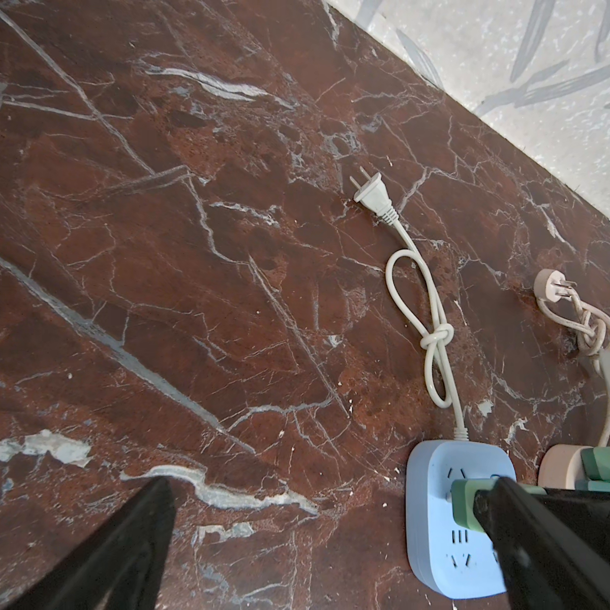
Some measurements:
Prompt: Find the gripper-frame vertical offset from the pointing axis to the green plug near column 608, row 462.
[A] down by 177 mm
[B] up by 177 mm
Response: A

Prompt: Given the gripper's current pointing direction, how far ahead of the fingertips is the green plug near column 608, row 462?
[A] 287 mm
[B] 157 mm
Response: B

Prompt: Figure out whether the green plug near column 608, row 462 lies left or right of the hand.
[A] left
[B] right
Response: B

